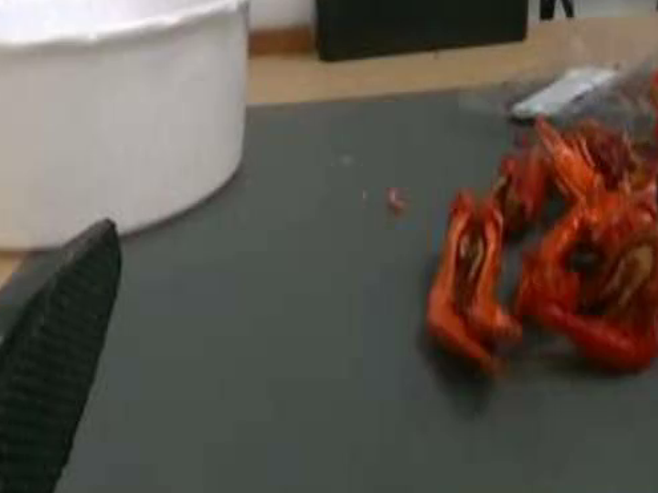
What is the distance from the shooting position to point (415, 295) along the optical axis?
11.20 inches

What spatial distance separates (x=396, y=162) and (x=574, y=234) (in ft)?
0.560

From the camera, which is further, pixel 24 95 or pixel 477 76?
pixel 477 76

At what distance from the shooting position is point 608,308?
0.239 m

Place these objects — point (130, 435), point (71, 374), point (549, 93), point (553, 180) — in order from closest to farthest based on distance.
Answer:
point (71, 374), point (130, 435), point (553, 180), point (549, 93)

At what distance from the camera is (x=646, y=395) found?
0.214 metres

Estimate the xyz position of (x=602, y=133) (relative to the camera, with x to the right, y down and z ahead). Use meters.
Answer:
(0.147, -0.046, 0.343)

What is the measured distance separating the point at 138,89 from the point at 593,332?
9.19 inches

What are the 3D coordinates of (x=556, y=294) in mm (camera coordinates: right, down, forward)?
(83, 13, 237)

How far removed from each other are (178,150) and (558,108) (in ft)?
0.864

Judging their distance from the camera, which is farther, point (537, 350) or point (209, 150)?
point (209, 150)

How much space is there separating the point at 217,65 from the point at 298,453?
0.203 metres

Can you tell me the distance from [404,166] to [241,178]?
106mm

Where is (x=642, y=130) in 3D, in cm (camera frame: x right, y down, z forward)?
(18.6, -5.2, 37.7)

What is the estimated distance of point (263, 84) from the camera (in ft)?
1.995

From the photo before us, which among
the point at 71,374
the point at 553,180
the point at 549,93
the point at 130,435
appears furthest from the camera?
the point at 549,93

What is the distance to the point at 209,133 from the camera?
1.246 ft

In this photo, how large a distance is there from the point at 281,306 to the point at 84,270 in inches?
7.40

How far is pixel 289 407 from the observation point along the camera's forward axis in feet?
0.776

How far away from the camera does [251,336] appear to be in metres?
0.274

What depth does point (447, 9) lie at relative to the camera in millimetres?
657

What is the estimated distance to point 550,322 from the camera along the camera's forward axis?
0.224 metres

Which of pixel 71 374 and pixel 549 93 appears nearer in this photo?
pixel 71 374
